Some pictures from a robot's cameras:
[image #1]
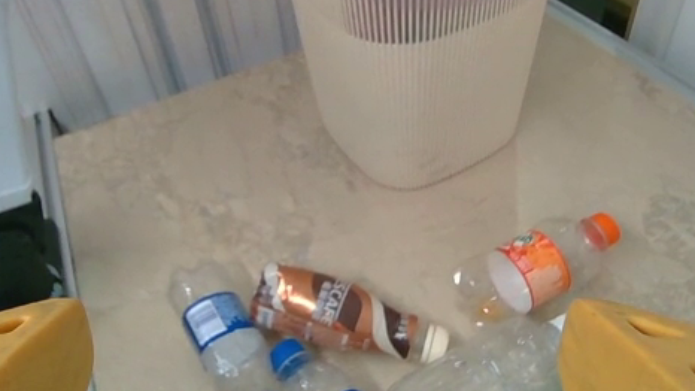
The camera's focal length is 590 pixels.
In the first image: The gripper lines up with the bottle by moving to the left.
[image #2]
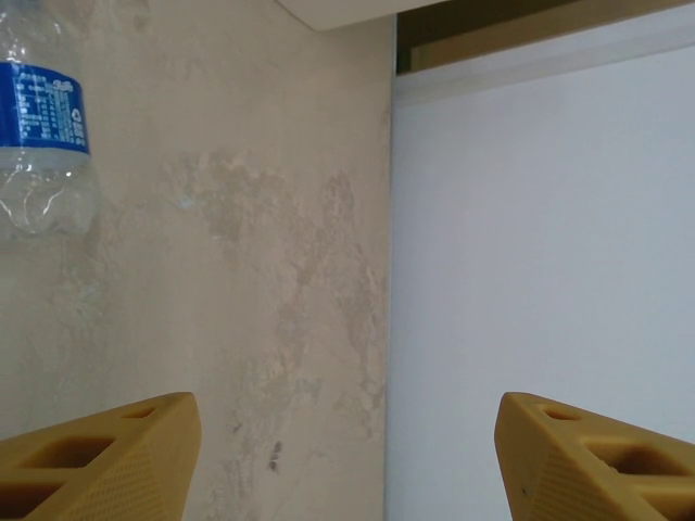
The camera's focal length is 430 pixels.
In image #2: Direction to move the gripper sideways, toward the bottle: left.
